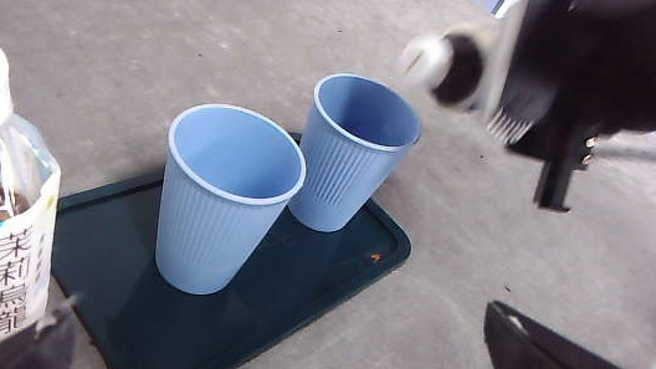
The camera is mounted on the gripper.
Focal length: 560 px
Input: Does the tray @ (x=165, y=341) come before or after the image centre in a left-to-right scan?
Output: before
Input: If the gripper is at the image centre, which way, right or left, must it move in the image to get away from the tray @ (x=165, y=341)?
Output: right
